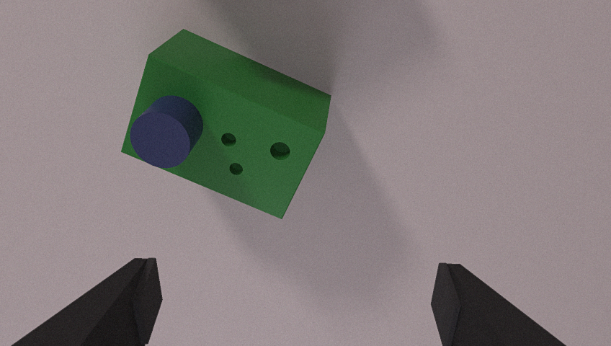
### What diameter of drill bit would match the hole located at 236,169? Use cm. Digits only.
0.6

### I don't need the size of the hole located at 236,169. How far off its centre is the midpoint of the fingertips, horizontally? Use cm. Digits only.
4.6

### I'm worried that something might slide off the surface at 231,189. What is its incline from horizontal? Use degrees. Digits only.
0

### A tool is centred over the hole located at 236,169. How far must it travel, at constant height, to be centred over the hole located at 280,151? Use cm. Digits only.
2.4

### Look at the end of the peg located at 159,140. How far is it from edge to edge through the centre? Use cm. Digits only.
2.6

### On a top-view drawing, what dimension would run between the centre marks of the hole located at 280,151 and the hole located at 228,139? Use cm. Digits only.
2.4

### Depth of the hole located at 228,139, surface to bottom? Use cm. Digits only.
0.7

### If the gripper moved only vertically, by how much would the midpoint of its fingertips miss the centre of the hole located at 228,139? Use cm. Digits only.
4.4

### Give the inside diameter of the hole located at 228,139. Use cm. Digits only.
0.7

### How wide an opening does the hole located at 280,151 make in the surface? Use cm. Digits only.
0.9

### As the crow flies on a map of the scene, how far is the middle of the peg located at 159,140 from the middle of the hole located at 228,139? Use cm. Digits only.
2.6

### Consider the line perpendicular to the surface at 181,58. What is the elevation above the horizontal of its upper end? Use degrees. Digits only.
0

